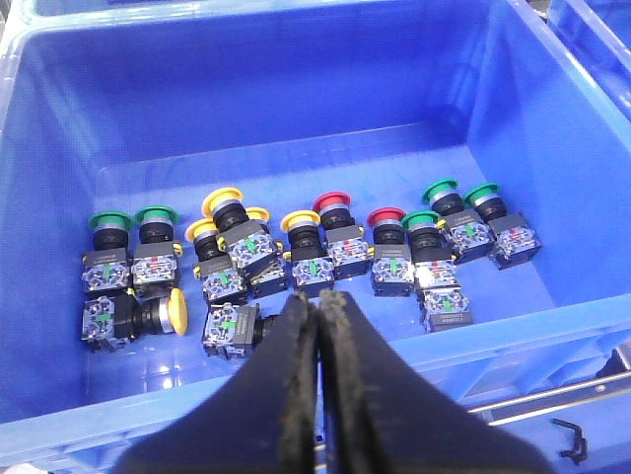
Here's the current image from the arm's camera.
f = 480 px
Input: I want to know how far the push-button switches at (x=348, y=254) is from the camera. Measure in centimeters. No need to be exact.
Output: about 42 centimeters
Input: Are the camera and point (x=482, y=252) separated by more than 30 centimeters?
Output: yes
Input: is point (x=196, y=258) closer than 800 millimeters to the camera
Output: yes
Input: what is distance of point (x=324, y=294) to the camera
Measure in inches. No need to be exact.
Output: about 4 inches
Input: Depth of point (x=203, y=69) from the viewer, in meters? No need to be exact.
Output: about 0.44 meters
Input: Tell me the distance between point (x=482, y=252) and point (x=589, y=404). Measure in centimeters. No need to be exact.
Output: about 14 centimeters
